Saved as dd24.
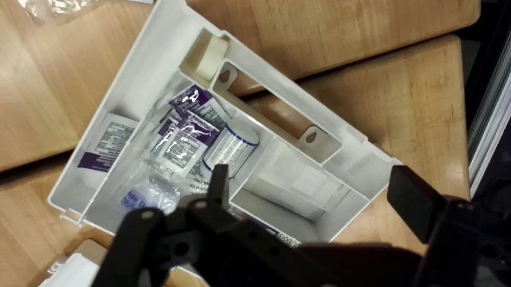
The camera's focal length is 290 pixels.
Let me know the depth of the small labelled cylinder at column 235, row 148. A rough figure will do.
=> Its depth is about 237 millimeters.
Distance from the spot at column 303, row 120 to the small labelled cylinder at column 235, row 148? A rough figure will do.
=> I get 72 millimeters.
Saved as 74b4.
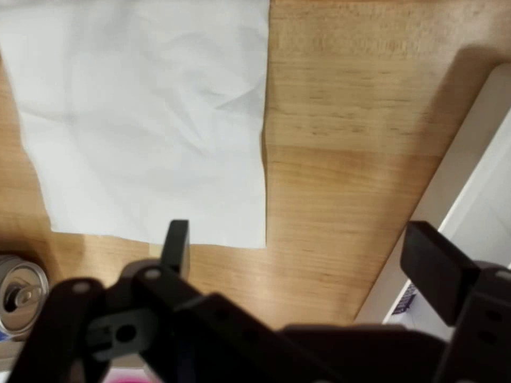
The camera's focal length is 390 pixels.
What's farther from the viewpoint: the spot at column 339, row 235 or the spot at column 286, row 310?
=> I'd go with the spot at column 286, row 310.
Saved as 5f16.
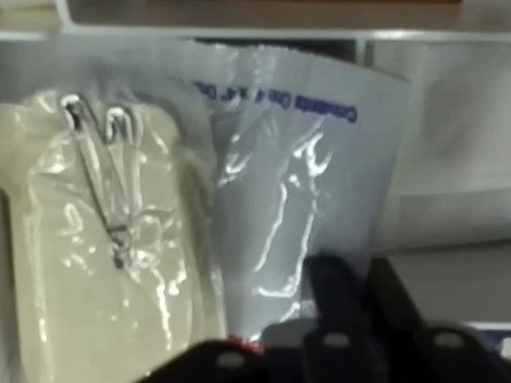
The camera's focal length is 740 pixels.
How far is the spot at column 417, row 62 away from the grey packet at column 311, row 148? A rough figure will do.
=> It's about 37 millimeters.
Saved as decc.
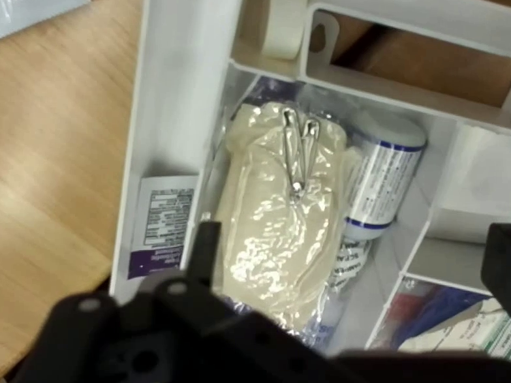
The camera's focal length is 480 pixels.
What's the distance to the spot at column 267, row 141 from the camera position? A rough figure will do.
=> It's 194 millimeters away.
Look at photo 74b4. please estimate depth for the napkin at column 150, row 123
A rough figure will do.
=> Maybe 239 millimeters.
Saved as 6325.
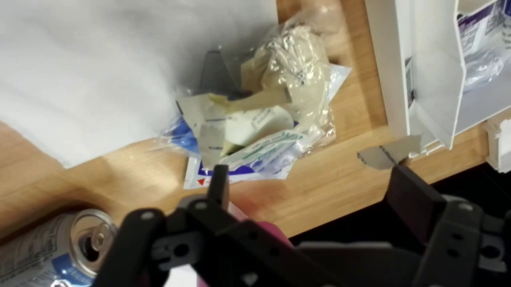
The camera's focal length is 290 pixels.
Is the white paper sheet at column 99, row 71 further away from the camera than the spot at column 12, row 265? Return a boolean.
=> false
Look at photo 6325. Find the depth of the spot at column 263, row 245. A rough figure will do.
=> It's roughly 85 millimeters from the lens.
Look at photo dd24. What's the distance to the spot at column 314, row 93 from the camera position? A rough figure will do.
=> Approximately 259 millimeters.
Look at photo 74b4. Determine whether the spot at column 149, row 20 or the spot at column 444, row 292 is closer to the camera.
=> The spot at column 444, row 292 is nearer.
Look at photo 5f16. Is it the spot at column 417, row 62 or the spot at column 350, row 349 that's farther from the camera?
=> The spot at column 417, row 62.
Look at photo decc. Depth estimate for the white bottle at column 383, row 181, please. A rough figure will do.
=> 197 millimeters, roughly.
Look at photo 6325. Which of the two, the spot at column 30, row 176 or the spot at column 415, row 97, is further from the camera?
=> The spot at column 415, row 97, it's more distant.
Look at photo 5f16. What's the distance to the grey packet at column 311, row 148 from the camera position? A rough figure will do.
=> The camera is 157 millimeters from the grey packet at column 311, row 148.
